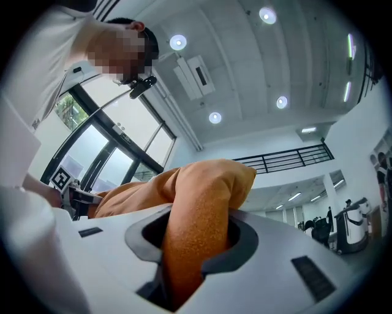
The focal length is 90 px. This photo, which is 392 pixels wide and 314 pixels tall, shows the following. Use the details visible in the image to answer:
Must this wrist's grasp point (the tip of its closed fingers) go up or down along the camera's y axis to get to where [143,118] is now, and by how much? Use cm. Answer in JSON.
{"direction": "up", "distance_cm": 142.8}

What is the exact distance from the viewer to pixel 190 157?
178.96 inches

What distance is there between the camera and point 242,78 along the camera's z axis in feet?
9.755

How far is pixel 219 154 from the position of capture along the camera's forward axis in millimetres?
4145

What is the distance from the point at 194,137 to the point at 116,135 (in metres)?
3.243

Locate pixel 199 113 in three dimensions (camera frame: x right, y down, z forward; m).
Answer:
(0.260, -2.372, 4.582)

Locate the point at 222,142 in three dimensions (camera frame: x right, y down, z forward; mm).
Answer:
(1375, -774, 4459)

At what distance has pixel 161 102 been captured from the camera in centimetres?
311.3

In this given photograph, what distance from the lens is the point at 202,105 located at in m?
4.019

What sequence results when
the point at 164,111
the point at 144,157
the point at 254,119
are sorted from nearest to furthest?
1. the point at 144,157
2. the point at 164,111
3. the point at 254,119

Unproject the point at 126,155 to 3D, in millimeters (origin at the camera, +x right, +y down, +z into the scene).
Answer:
(-1784, -87, 2111)

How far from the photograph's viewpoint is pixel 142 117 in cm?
277.9

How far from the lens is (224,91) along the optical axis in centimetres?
355.7

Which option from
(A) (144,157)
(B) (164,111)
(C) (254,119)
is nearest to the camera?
(A) (144,157)

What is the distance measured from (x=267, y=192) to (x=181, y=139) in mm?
4377

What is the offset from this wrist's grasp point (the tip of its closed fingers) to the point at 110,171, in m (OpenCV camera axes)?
(-1.912, 0.224, 1.591)

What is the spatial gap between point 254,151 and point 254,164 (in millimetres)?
655

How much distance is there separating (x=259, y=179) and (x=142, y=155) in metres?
3.703

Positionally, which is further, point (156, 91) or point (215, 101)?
point (215, 101)

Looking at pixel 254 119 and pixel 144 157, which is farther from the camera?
pixel 254 119

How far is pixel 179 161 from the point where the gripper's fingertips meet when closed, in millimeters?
3625

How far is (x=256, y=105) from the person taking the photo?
3.700 m

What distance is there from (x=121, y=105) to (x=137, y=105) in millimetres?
654

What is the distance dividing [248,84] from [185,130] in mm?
3589

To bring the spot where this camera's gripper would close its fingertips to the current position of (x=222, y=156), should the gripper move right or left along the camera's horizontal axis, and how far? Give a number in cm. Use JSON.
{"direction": "right", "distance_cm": 126.0}

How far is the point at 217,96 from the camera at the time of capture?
12.446 feet

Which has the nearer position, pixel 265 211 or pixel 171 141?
pixel 171 141
